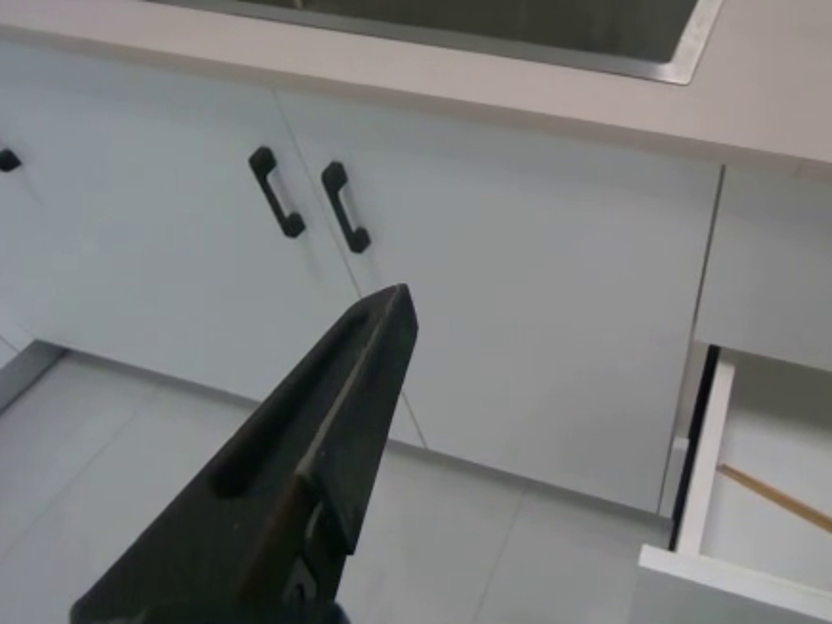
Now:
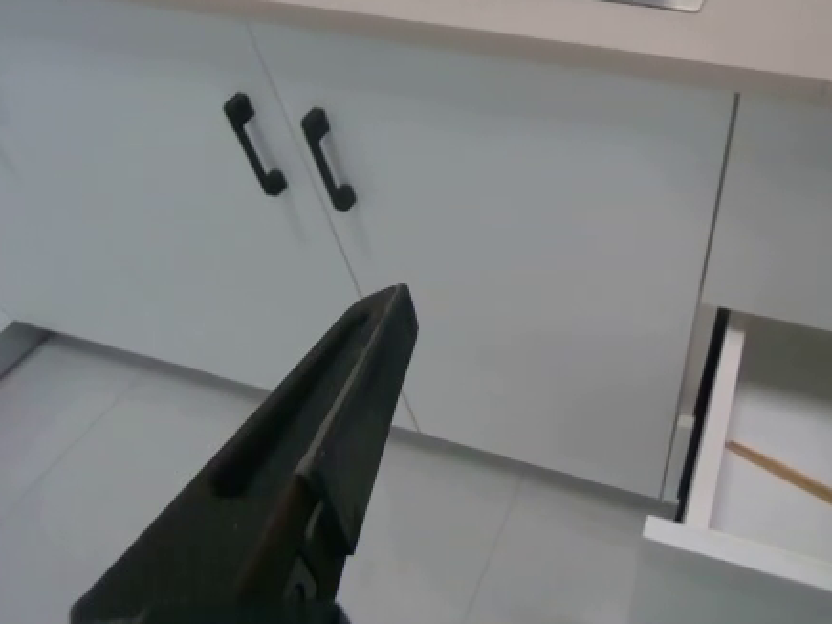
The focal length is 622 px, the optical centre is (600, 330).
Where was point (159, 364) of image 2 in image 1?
[173, 380]
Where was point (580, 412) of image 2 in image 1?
[580, 434]
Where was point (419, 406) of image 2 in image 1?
[426, 424]
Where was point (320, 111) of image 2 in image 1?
[339, 165]
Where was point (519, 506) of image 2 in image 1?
[521, 518]
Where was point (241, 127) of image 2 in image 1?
[264, 176]
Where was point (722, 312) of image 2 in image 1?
[713, 349]
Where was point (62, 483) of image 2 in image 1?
[82, 496]
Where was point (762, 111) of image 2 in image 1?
[747, 179]
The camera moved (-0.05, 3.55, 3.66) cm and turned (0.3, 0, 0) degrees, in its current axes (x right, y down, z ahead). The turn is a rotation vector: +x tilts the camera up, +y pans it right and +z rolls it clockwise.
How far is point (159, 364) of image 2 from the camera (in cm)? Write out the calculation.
Match in image 1: (173, 380)
Lens distortion: small
Corrected for the turn = (173, 380) rotated by (-0.3, 0, 0) degrees = (173, 383)
Disparity in y = 383 - 364 = 19 px
Pixels from centre = 383 - 330 = 53 px
Depth = (focal length · move down - pixels from centre · move ahead) / disparity = (622 · 3.55 - 53 · 3.66) / 19 = (2208.1 - 193.98) / 19 = 2014.12 / 19 = 106.0 cm
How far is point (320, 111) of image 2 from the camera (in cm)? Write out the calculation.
Match in image 1: (339, 165)
Lens distortion: small
Corrected for the turn = (339, 165) rotated by (-0.3, 0, 0) degrees = (339, 168)
Disparity in y = 168 - 111 = 57 px
Pixels from centre = 168 - 330 = -162 px
Depth = (focal length · move down - pixels from centre · move ahead) / disparity = (622 · 3.55 - (-162) · 3.66) / 57 = (2208.1 - (-592.92)) / 57 = 2801.02 / 57 = 49.1 cm
